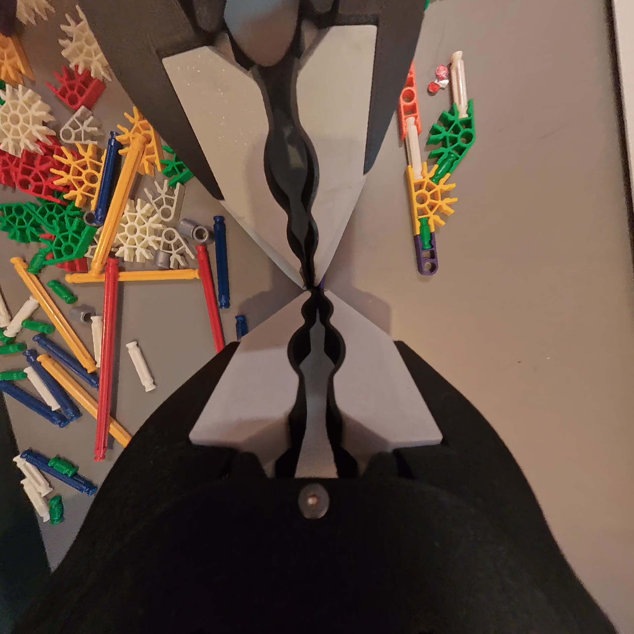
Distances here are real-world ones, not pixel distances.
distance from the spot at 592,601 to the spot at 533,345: 145 mm.
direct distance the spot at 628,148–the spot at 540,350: 114 mm.
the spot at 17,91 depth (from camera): 155 mm.
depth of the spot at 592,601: 42 mm.
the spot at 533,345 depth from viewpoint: 156 mm.
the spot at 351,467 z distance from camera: 171 mm.
